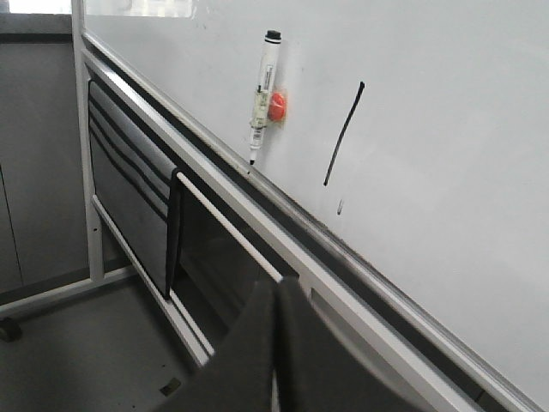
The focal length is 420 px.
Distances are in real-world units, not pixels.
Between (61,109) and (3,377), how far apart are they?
0.708 metres

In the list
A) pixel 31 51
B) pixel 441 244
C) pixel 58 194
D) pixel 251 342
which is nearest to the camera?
pixel 251 342

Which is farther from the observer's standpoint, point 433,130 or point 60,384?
point 60,384

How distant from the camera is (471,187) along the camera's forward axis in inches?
11.17

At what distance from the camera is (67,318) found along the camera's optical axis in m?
1.267

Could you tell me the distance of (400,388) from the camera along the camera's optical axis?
386mm

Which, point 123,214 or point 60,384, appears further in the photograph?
point 60,384

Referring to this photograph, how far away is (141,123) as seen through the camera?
2.444ft

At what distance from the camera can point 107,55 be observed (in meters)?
0.755

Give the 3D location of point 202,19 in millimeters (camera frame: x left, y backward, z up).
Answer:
(90, -500, 210)

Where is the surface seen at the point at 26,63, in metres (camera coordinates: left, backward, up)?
(0.509, -0.856, 0.270)

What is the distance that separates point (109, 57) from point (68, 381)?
848mm

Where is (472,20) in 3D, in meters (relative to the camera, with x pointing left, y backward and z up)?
(-0.120, -0.261, 0.109)

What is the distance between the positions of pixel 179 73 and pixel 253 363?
55.2cm

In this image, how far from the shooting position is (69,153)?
1.021 m

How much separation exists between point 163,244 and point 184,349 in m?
0.621

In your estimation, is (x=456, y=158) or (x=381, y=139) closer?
(x=456, y=158)

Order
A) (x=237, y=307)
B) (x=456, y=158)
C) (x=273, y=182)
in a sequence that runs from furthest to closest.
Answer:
(x=237, y=307)
(x=273, y=182)
(x=456, y=158)

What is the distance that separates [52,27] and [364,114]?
77.6 centimetres

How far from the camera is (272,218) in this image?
1.578ft

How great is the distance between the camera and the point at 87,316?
128.4 cm

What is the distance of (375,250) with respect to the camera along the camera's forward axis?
36.2 cm

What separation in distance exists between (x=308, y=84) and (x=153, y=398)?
3.363 feet
